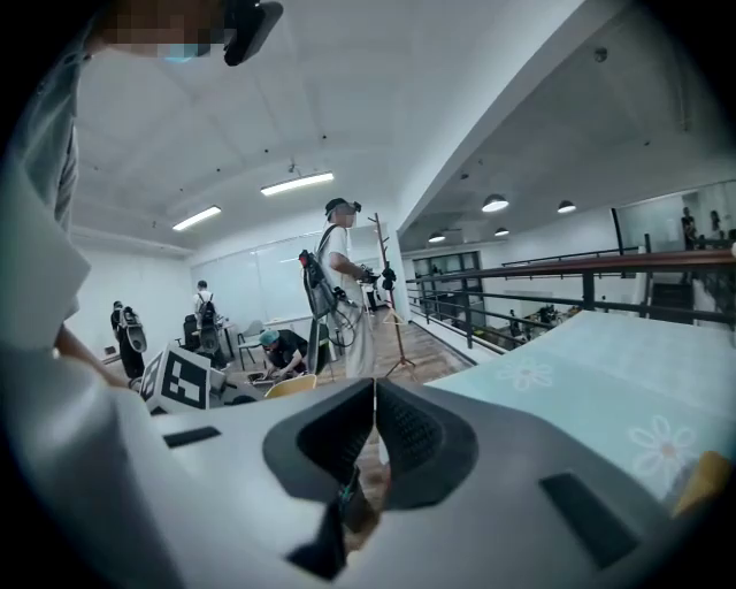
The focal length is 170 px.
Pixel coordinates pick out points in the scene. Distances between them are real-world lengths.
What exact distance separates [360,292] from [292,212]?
321.4cm

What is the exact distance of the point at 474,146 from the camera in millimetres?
1191

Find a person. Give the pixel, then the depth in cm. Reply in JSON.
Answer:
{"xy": [340, 305], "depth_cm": 111.6}

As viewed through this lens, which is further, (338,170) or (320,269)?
(338,170)

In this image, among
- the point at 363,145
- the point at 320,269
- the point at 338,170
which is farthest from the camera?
the point at 338,170

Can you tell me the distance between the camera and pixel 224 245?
3.191 m

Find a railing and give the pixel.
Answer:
[541,303]

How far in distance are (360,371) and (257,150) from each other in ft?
12.268

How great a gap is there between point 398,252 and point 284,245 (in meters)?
2.496

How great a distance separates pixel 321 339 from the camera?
42.65 inches

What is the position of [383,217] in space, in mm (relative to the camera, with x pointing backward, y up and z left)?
(-3714, 1672, -209)

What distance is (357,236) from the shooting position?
153.79 inches

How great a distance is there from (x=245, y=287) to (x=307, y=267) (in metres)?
3.330

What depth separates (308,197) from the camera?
334.9 centimetres

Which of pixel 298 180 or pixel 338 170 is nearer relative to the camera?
pixel 298 180

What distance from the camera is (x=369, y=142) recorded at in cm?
257.6

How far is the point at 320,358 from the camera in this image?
108.9 cm

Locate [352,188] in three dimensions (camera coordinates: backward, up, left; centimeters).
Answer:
(-346.0, 228.9, 47.5)

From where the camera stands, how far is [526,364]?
0.364 meters
